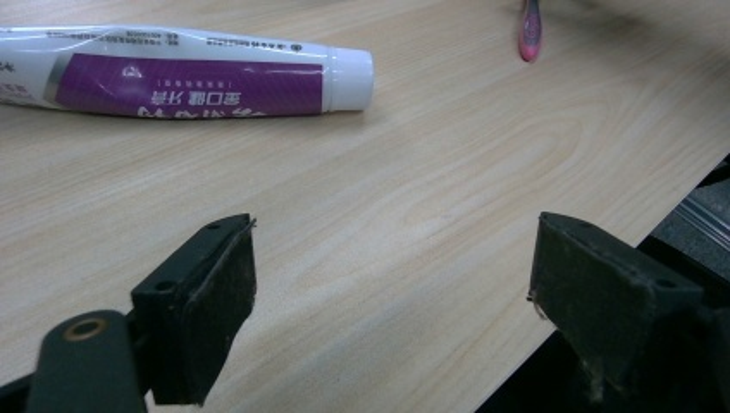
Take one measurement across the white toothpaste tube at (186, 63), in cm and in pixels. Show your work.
True size ≈ 3.6 cm
Opposite edges: (186, 30), (186, 117)
Size in pixels = 117 - 30 = 87 px
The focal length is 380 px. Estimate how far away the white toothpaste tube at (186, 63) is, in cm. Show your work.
Depth = focal length * true size / size in pixels = 380 * 3.6 / 87 = 15.7 cm
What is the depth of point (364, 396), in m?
0.116
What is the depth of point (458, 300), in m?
0.139
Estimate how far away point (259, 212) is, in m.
0.147
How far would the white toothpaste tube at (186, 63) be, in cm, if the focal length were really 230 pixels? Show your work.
Depth = focal length * true size / size in pixels = 230 * 3.6 / 87 = 9.5 cm
